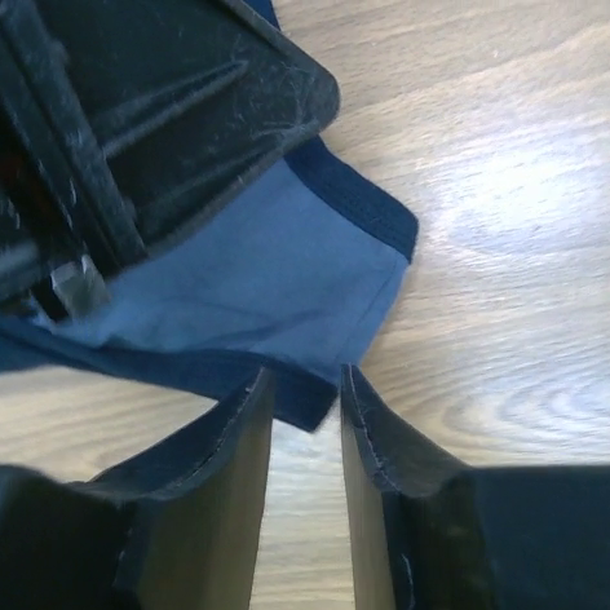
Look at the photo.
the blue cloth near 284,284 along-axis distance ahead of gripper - 4.7 cm
